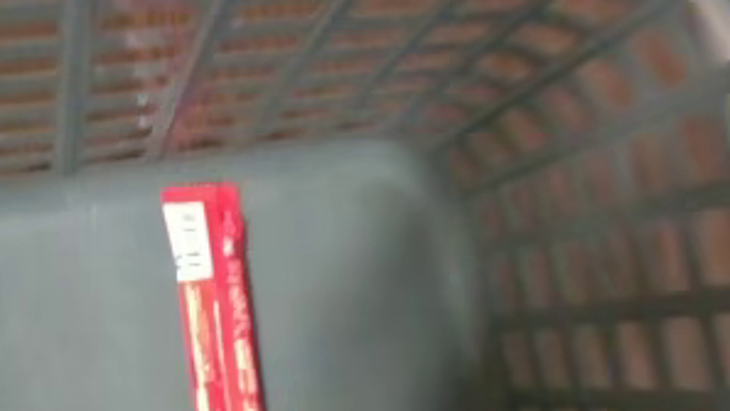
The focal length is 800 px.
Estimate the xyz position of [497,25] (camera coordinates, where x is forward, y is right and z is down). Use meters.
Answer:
(0.273, 0.043, -0.059)

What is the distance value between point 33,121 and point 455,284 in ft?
0.673

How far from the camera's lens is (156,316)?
0.323 m

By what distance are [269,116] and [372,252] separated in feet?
0.303

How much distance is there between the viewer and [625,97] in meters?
0.289

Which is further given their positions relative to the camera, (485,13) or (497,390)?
(497,390)

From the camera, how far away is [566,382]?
34.0 cm

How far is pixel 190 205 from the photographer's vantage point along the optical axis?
1.106 ft

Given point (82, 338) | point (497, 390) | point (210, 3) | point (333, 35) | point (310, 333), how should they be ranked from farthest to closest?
point (497, 390) → point (310, 333) → point (82, 338) → point (333, 35) → point (210, 3)

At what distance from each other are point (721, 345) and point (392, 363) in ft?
0.455

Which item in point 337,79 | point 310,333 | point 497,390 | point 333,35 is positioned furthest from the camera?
point 497,390

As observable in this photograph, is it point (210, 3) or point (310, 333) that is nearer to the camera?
point (210, 3)

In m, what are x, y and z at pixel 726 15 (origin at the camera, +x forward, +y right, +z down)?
(0.249, 0.106, -0.055)

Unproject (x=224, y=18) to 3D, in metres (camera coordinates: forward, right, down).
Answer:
(0.213, -0.038, -0.049)

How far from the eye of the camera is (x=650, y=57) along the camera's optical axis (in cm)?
27.3

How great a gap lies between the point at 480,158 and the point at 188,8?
0.188 m

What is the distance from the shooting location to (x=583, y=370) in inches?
12.98

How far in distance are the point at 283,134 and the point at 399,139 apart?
6.4 centimetres

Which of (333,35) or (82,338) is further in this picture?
(82,338)

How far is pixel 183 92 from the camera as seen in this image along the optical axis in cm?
25.8

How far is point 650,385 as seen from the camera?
0.995 ft

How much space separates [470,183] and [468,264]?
0.038 meters

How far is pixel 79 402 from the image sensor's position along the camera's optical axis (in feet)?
1.001
